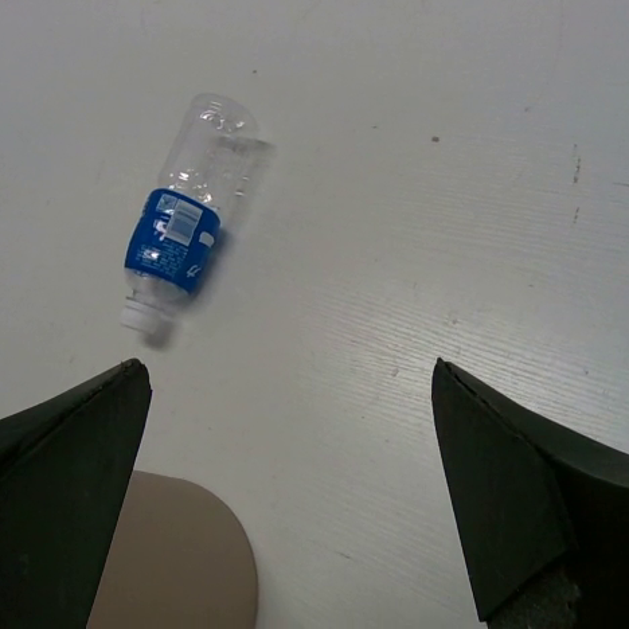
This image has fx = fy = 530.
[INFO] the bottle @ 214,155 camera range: 49.4 centimeters
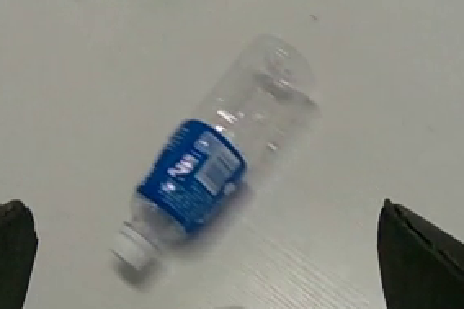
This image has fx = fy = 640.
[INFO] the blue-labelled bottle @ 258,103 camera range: 55.7 centimeters
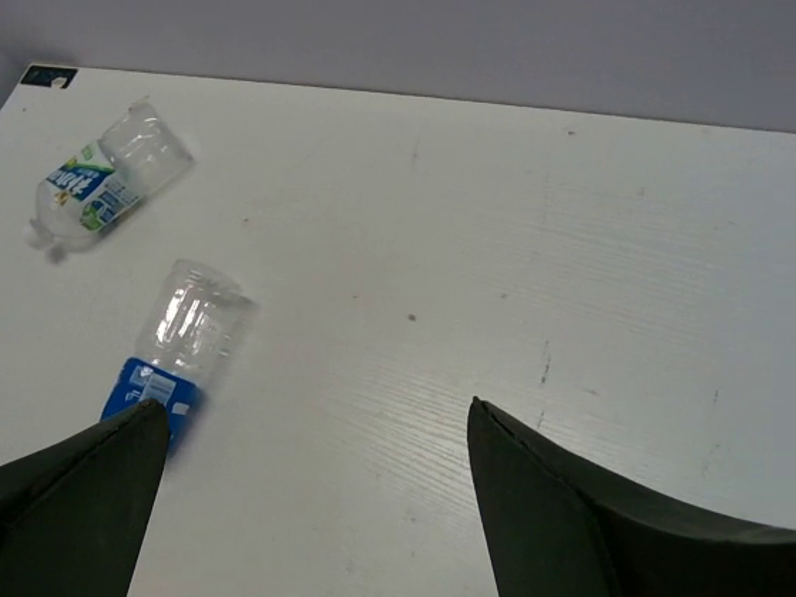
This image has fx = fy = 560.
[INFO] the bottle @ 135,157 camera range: 57.1 centimeters
